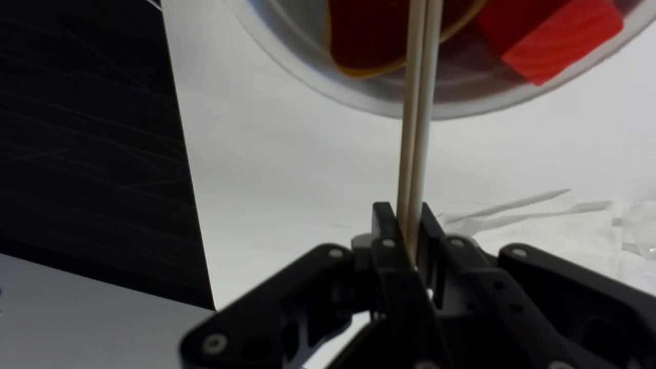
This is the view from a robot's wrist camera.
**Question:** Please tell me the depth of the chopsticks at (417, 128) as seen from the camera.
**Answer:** 135 millimeters

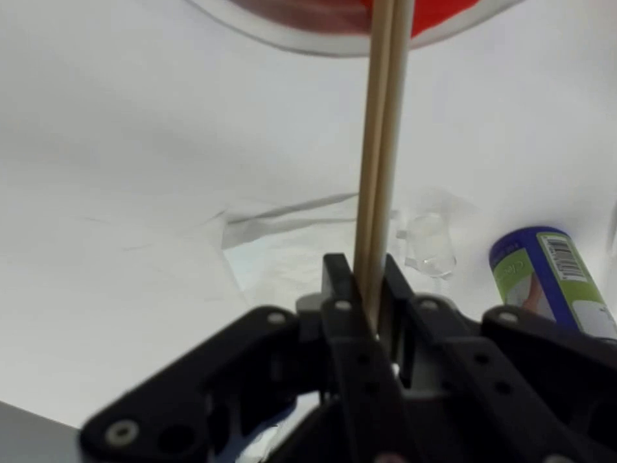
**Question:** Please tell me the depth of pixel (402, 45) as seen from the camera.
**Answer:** 125 millimeters

